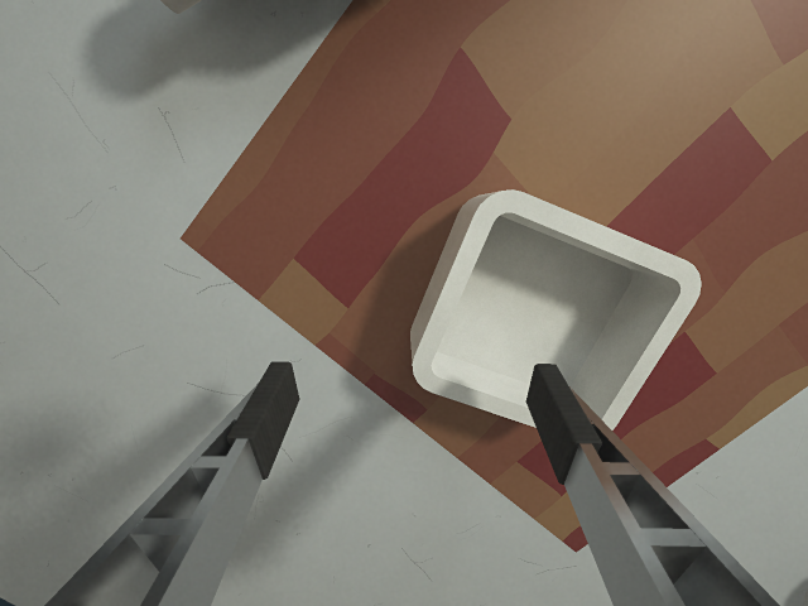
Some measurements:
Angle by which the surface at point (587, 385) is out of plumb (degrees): 0°
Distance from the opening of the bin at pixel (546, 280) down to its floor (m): 0.03 m
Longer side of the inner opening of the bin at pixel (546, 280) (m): 0.08 m
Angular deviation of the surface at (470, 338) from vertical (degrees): 90°
